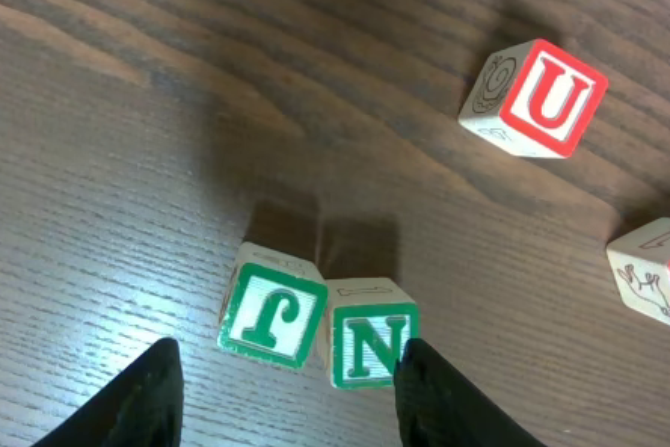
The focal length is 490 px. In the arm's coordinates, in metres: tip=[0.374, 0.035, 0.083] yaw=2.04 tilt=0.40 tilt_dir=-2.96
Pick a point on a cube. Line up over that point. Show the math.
Cube: pixel (273, 305)
Going straight down, the gripper lands at: (258, 286)
Error right in the picture ≈ 0.005 m
Error up in the picture ≈ -0.007 m
Picture right, in the arm's axes = (cos(yaw), sin(yaw)) = (cos(2.04), sin(2.04)) = (-0.452, 0.892)
Picture up, in the arm's axes = (-sin(yaw), cos(yaw)) = (-0.892, -0.452)
Move = error right × picture right + error up × picture up = 0.005 × (-0.452, 0.892) + (-0.007) × (-0.892, -0.452) = (0.004, 0.008) m
Goal = tip + move = (0.374, 0.035) + (0.004, 0.008) = (0.378, 0.043) m
Distance to move = √(0.004² + 0.008²) = 0.009 m
Lined up to begin with (within 0.02 m)? 0.009 < 0.02, so yes
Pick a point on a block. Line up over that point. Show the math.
Block: pixel (528, 110)
Going straight down, the gripper lands at: (258, 286)
Error right in the picture ≈ 0.088 m
Error up in the picture ≈ 0.057 m
Picture right, in the arm's axes = (cos(yaw), sin(yaw)) = (cos(2.04), sin(2.04)) = (-0.452, 0.892)
Picture up, in the arm's axes = (-sin(yaw), cos(yaw)) = (-0.892, -0.452)
Move = error right × picture right + error up × picture up = 0.088 × (-0.452, 0.892) + 0.057 × (-0.892, -0.452) = (-0.091, 0.053) m
Goal = tip + move = (0.374, 0.035) + (-0.091, 0.053) = (0.283, 0.088) m
Distance to move = √((-0.091)² + 0.053²) = 0.105 m
Lined up to begin with (within 0.02 m)? 0.105 ≥ 0.02, so no
